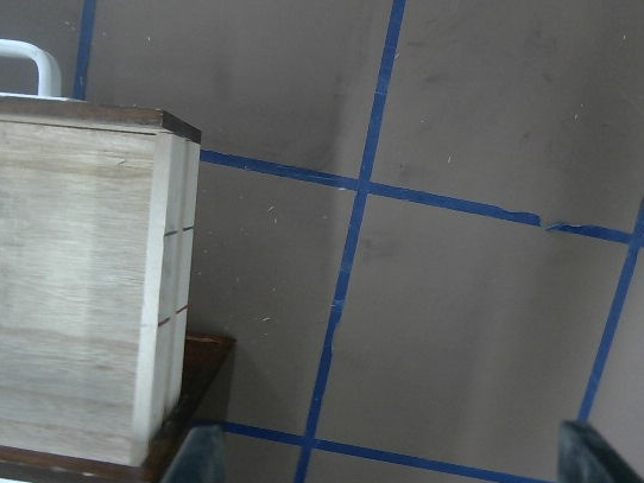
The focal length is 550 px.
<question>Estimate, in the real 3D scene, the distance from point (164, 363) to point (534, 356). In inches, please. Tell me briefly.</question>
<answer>Roughly 12.0 inches in a straight line.</answer>
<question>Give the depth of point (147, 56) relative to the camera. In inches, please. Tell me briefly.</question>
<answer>Roughly 17.3 inches.</answer>
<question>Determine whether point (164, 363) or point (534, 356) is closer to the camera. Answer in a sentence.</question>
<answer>It's point (164, 363).</answer>
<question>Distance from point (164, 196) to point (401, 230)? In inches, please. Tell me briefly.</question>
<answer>Best guess: 8.0 inches.</answer>
